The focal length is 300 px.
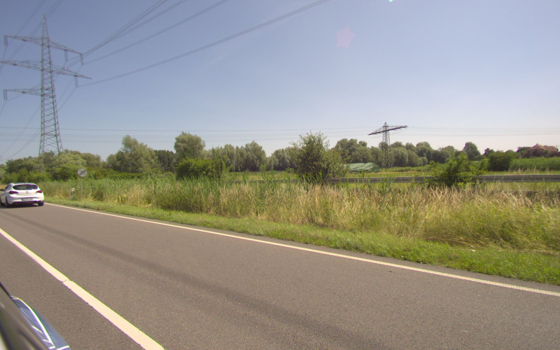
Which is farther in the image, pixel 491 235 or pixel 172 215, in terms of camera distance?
pixel 172 215

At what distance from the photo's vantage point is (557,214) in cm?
709

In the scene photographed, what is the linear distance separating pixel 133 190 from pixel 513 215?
714 inches

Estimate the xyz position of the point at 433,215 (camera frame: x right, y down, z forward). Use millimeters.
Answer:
(3924, 1003, 7662)

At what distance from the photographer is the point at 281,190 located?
12.0m

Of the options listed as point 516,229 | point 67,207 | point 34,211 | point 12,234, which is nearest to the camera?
point 516,229

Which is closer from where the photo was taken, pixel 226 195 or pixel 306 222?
pixel 306 222

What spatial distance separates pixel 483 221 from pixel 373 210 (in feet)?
9.40

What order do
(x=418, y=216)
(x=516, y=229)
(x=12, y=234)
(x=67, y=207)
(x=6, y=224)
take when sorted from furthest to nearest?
(x=67, y=207)
(x=6, y=224)
(x=12, y=234)
(x=418, y=216)
(x=516, y=229)

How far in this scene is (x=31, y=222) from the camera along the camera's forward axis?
1077 cm

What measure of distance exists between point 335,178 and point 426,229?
40.2 ft

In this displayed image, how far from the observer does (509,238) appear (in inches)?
241

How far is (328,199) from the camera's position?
377 inches

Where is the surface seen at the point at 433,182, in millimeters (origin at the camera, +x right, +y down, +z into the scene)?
(7286, 343, 14221)

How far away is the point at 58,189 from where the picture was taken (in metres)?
28.4

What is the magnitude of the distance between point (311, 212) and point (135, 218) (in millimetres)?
7288

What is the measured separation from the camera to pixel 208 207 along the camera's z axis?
1242cm

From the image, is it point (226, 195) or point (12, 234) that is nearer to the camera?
point (12, 234)

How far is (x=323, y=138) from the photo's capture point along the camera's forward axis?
18.6 meters

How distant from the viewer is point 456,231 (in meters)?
6.67

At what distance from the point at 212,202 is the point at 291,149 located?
8183mm

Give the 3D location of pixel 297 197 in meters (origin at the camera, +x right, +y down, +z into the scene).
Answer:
(0.66, 0.85, 11.64)

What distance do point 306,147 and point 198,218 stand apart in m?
11.2
